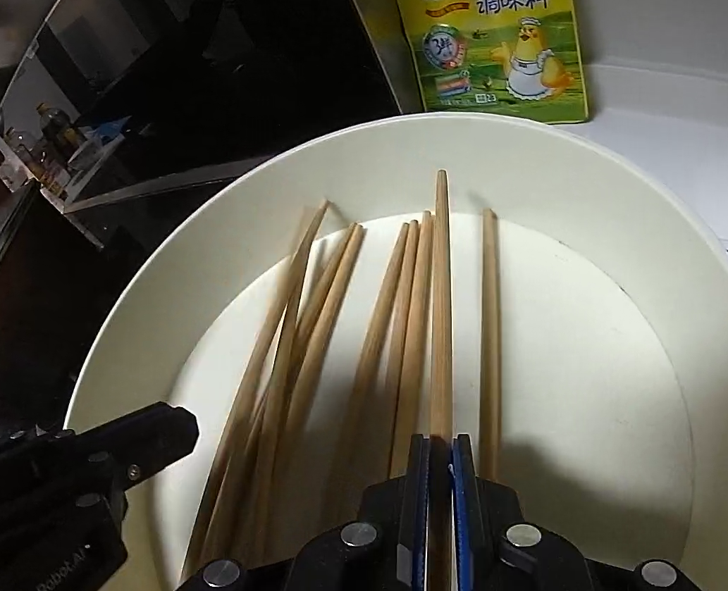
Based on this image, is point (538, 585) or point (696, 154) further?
point (696, 154)

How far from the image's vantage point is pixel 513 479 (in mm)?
139

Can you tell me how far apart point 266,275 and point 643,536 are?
23.3 cm

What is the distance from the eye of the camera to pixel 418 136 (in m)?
0.200

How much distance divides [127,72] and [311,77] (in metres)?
0.255

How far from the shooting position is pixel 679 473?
111 mm

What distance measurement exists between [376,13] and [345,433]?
0.266 m

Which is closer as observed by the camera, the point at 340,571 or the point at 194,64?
the point at 340,571

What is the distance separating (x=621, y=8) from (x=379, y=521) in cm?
33.1

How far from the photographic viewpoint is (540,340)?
16.6cm

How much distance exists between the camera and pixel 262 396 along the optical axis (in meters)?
0.205

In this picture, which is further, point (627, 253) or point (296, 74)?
point (296, 74)

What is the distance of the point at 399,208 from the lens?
23.4 cm

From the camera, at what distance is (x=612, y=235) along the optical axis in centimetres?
15.2

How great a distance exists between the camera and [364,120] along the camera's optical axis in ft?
1.031

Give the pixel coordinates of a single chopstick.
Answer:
(442, 292)

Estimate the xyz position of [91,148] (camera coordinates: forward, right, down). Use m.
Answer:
(0.937, -0.730, -0.403)

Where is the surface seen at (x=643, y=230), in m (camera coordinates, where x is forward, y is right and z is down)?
(0.133, 0.099, -0.027)
